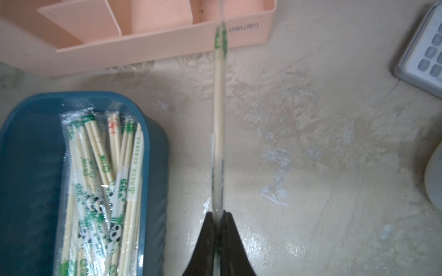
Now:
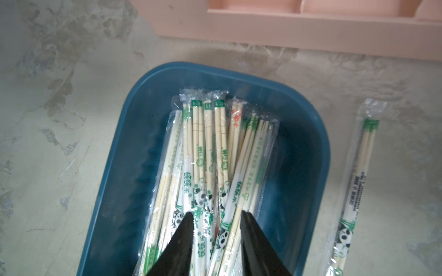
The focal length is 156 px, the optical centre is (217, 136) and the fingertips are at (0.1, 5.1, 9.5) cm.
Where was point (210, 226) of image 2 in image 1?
[101, 225]
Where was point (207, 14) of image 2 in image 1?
[58, 53]
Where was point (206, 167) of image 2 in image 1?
[89, 175]
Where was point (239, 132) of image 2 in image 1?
[118, 138]
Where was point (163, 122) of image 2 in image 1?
[59, 147]
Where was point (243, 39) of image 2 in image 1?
[108, 64]
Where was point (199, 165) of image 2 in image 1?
[86, 175]
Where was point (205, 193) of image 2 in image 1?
[92, 197]
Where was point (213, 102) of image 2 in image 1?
[81, 119]
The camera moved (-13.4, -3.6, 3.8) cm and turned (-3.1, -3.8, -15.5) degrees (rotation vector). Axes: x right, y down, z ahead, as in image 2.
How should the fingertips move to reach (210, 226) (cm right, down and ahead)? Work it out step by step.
Same point in image 1: (101, 225)
Lens distortion: small
With the camera's turn undone = (101, 225) rotated by (3.1, 3.8, 15.5) degrees = (102, 180)
Parallax in x = 102 − 210 = -108 px
Pixels from centre = 102 − 217 = -115 px
Depth = (focal length × move right − pixels from centre × move ahead) ÷ parallax = (156 × (-13.4) − (-115) × 3.8) ÷ (-108) = (-2090.4 − (-437)) ÷ (-108) = -1653.4 ÷ (-108) = 15.3 cm
Right of the camera ≈ -0.7 cm
Down from the camera ≈ 8.2 cm
From the fingertips = (right, down, depth) − fingertips = (-0.7, 8.2, 15.3) − (0.1, 5.1, 9.5) = (-0.8, 3.1, 5.8) cm
Between the fingers? no
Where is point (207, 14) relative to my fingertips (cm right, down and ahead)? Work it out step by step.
Same point in image 1: (58, 53)
Lens distortion: small
With the camera's turn undone = (58, 53) rotated by (3.1, 3.8, 15.5) degrees = (100, 9)
Parallax in x = 100 − 207 = -107 px
Pixels from centre = 100 − 217 = -117 px
Depth = (focal length × move right − pixels from centre × move ahead) ÷ parallax = (156 × (-13.4) − (-117) × 3.8) ÷ (-107) = (-2090.4 − (-444.6)) ÷ (-107) = -1645.8 ÷ (-107) = 15.4 cm
Right of the camera ≈ -1.0 cm
Down from the camera ≈ -11.4 cm
From the fingertips = (right, down, depth) − fingertips = (-1.0, -11.4, 15.4) − (0.1, 5.1, 9.5) = (-1.1, -16.5, 5.9) cm
Between the fingers? no
